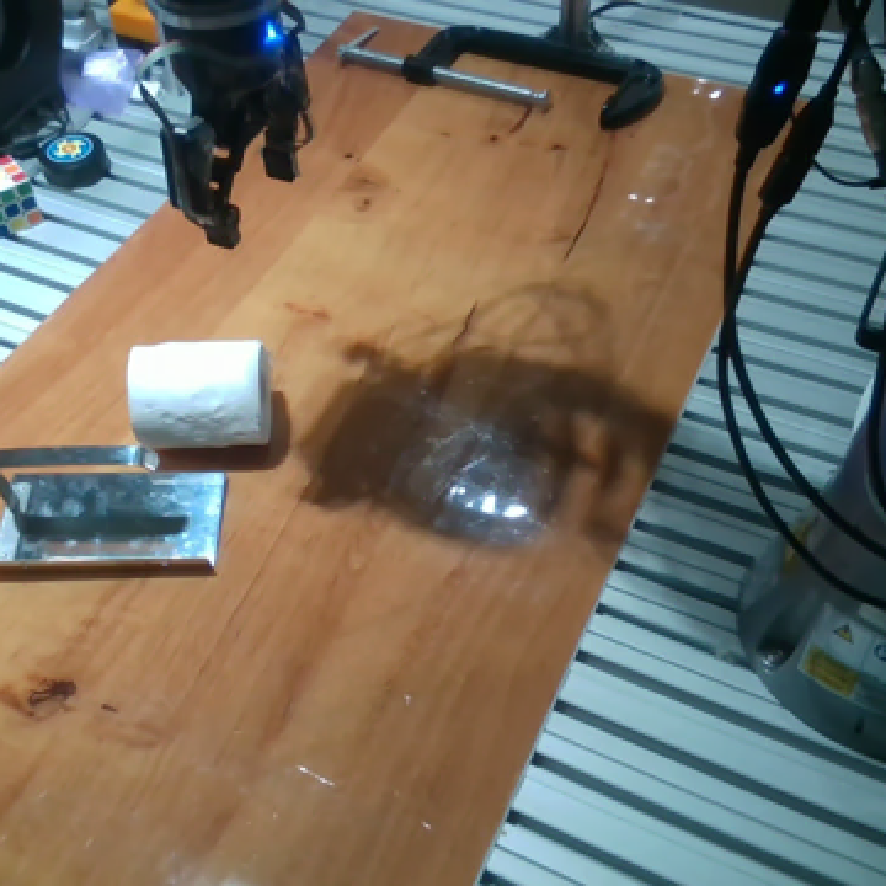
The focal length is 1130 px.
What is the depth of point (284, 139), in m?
0.834
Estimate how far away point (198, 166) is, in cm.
73.1
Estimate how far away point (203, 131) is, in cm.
73.8
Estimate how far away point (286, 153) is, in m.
0.843
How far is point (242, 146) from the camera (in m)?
0.763
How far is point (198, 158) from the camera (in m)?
0.728
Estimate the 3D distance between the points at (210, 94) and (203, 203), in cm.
6.9
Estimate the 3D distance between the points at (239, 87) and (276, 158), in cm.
13.0
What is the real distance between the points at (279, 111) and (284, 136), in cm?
4.2
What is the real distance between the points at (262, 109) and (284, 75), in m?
0.047
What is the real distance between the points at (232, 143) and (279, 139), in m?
0.086
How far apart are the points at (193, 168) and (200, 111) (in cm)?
4.0
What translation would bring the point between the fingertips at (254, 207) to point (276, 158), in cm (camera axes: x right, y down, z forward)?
1.5, -4.0, 1.5
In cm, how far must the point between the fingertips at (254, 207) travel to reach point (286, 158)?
4.6
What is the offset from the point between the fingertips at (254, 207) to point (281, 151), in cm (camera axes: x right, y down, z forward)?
1.9, -4.4, 0.8
